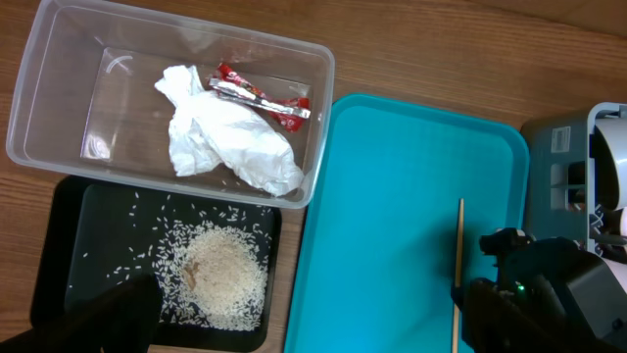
The black tray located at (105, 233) is positioned to the gripper's left.
For the fingertips to be even with the black tray, the arm must advance 0.262 meters.
